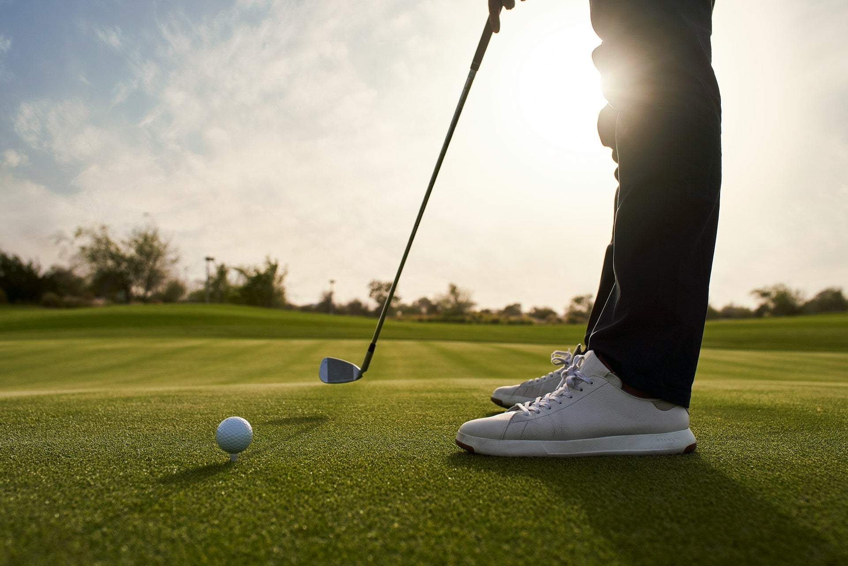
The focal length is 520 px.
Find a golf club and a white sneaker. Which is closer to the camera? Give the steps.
Golf club: pixel (346, 367), depth ≈ 109.4 cm
White sneaker: pixel (582, 420), depth ≈ 58.1 cm
Comparison: 58.1 < 109.4
Closer to the camera: white sneaker
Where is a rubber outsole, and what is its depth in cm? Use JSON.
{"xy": [583, 446], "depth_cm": 56.9}
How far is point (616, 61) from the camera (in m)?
0.641
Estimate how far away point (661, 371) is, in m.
0.588
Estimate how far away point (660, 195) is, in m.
0.584
